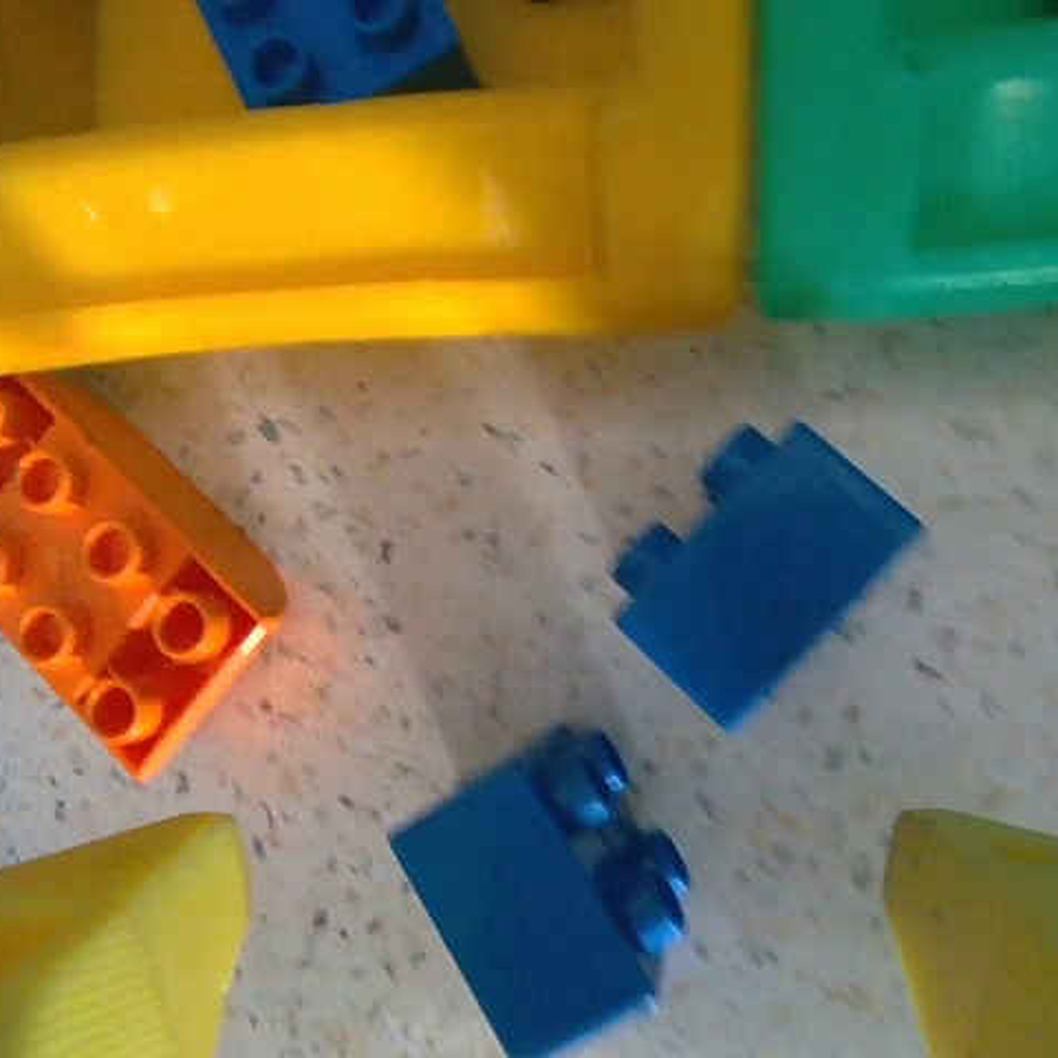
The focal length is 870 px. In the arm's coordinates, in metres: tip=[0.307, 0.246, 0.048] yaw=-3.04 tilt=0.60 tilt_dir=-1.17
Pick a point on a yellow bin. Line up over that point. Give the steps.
Yellow bin: pixel (307, 221)
Going straight down, the gripper lands at: (575, 844)
Offset right in the picture ≈ -0.028 m
Offset up in the picture ≈ 0.071 m
Picture right, in the arm's axes = (cos(yaw), sin(yaw)) = (cos(-3.04), sin(-3.04)) = (-0.995, -0.101)
Picture up, in the arm's axes = (-sin(yaw), cos(yaw)) = (0.101, -0.995)
Move = offset right × picture right + offset up × picture up = -0.028 × (-0.995, -0.101) + 0.071 × (0.101, -0.995) = (0.035, -0.068) m
Goal = tip + move = (0.307, 0.246) + (0.035, -0.068) = (0.342, 0.178) m
Length of the move = √(0.035² + (-0.068)²) = 0.076 m
Lined up to begin with (within 0.02 m)? 0.076 ≥ 0.02, so no
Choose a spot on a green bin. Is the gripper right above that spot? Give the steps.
Green bin: pixel (990, 155)
Going straight down, the gripper lands at: (575, 844)
Offset right in the picture ≈ 0.044 m
Offset up in the picture ≈ 0.070 m
Picture right, in the arm's axes = (cos(yaw), sin(yaw)) = (cos(-3.04), sin(-3.04)) = (-0.995, -0.101)
Picture up, in the arm's axes = (-sin(yaw), cos(yaw)) = (0.101, -0.995)
Move = offset right × picture right + offset up × picture up = 0.044 × (-0.995, -0.101) + 0.070 × (0.101, -0.995) = (-0.037, -0.074) m
Goal = tip + move = (0.307, 0.246) + (-0.037, -0.074) = (0.270, 0.172) m
Length of the move = √((-0.037)² + (-0.074)²) = 0.083 m
Lined up (within 0.02 m)? 0.083 ≥ 0.02, so no
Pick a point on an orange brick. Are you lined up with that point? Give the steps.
Orange brick: pixel (89, 578)
Going straight down, the gripper lands at: (575, 844)
Offset right in the picture ≈ -0.075 m
Offset up in the picture ≈ 0.033 m
Picture right, in the arm's axes = (cos(yaw), sin(yaw)) = (cos(-3.04), sin(-3.04)) = (-0.995, -0.101)
Picture up, in the arm's axes = (-sin(yaw), cos(yaw)) = (0.101, -0.995)
Move = offset right × picture right + offset up × picture up = -0.075 × (-0.995, -0.101) + 0.033 × (0.101, -0.995) = (0.078, -0.025) m
Goal = tip + move = (0.307, 0.246) + (0.078, -0.025) = (0.385, 0.221) m
Length of the move = √(0.078² + (-0.025)²) = 0.082 m
Lined up (within 0.02 m)? 0.082 ≥ 0.02, so no
